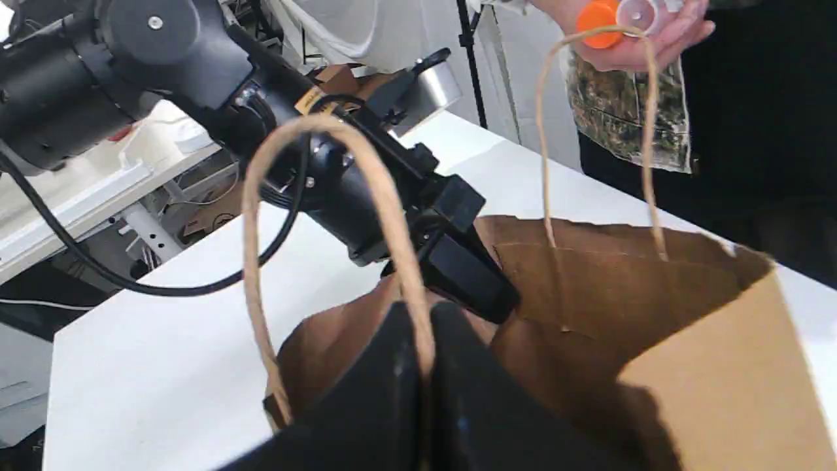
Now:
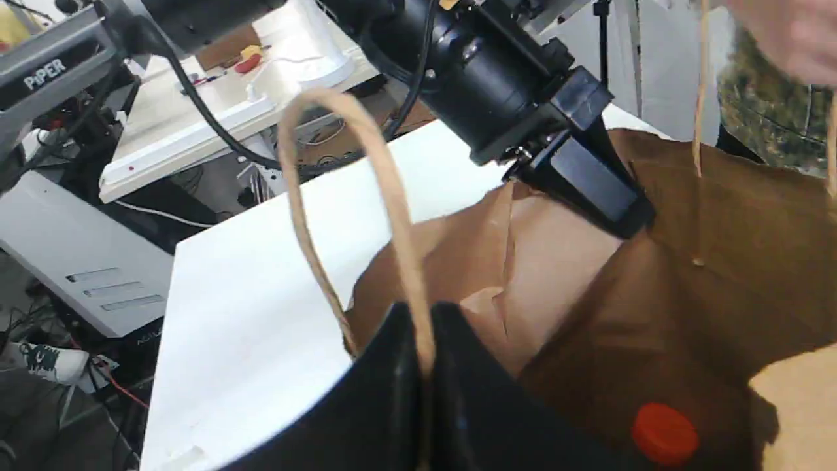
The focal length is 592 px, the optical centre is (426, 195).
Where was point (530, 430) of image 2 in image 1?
on the gripper
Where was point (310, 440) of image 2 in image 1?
on the gripper
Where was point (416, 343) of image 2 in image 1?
on the gripper
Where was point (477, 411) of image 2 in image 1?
on the gripper
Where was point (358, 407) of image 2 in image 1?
on the gripper
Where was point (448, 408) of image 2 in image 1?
on the gripper
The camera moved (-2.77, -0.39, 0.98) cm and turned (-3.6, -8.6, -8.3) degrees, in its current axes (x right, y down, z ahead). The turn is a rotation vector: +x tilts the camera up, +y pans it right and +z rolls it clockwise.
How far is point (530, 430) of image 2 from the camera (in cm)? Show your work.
Match in image 1: it moves with the camera, so can't triangulate
Estimated depth ~ 7.0 cm
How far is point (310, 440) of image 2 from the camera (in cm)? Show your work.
Match in image 1: it moves with the camera, so can't triangulate
Estimated depth ~ 6.6 cm
